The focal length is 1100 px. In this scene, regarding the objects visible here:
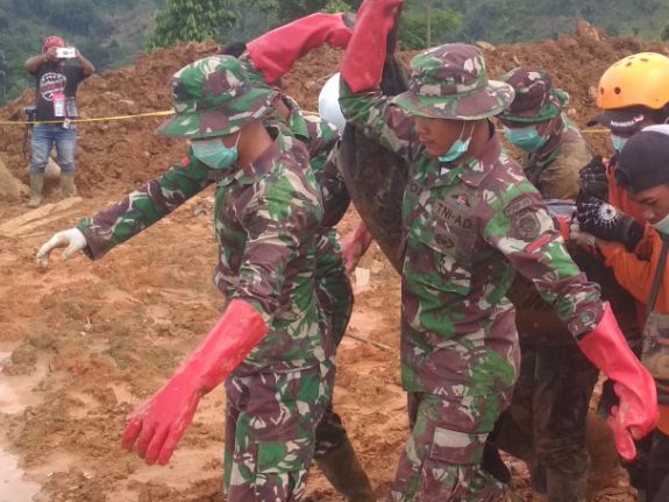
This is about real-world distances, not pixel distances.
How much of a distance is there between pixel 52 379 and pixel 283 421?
4.33 m

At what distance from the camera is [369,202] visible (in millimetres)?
4377

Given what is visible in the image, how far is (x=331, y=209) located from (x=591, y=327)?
140 centimetres

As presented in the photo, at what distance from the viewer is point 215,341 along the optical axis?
10.9 feet

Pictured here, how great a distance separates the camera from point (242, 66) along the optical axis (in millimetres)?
4012

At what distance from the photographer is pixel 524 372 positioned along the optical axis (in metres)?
4.84

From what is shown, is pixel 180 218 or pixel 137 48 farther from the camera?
pixel 137 48

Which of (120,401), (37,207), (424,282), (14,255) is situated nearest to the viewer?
(424,282)

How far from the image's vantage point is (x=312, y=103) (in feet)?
49.3

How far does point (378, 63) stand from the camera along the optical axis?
13.8 ft

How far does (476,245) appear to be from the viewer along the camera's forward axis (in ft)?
12.2

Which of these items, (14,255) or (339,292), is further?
(14,255)

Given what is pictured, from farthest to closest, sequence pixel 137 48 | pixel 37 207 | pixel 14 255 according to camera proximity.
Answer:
pixel 137 48 → pixel 37 207 → pixel 14 255

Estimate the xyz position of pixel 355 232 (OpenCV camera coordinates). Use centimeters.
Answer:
(10, -8, 500)

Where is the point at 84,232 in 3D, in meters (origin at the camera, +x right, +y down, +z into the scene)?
(-0.91, -0.07, 4.16)

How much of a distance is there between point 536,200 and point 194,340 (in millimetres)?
5438

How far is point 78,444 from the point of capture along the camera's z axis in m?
6.81

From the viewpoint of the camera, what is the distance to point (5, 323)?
29.2ft

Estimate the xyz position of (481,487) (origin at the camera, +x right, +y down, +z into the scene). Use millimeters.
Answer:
(529, 853, 3938)

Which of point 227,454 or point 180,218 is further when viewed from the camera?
point 180,218

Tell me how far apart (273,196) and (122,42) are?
64.1 metres

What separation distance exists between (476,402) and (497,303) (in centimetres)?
36

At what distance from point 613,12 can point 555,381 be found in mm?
50413
